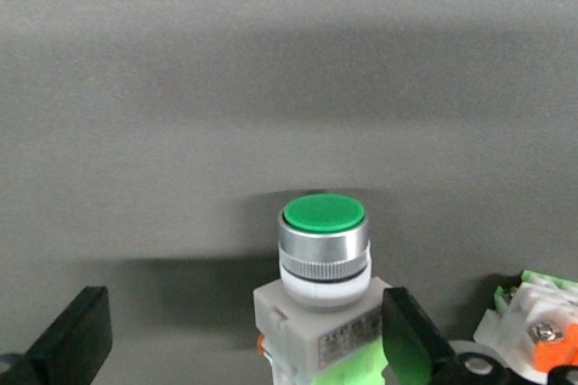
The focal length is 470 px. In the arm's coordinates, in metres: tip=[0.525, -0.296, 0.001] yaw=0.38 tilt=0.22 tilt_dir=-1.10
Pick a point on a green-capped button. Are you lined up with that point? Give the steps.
Green-capped button: pixel (323, 311)
Where the gripper would land: (249, 301)
Gap right in the image: about 0.024 m
Gap up in the image: about 0.016 m (as if seen from straight overhead; perspective puts the point's pixel below the landing spot)
Image right, in the arm's axes = (cos(yaw), sin(yaw)) = (cos(0.38), sin(0.38)) = (0.929, 0.371)
Image up, in the arm's axes = (-sin(yaw), cos(yaw)) = (-0.371, 0.929)
Move = gap right * image right + gap up * image up = 0.024 * (0.929, 0.371) + 0.016 * (-0.371, 0.929) = (0.016, 0.024) m
Target = tip + move = (0.525, -0.296) + (0.016, 0.024) = (0.541, -0.272) m
Distance to move = sqrt(0.016^2 + 0.024^2) = 0.029 m
Lined up (within 0.02 m)? 0.029 >= 0.02, so no
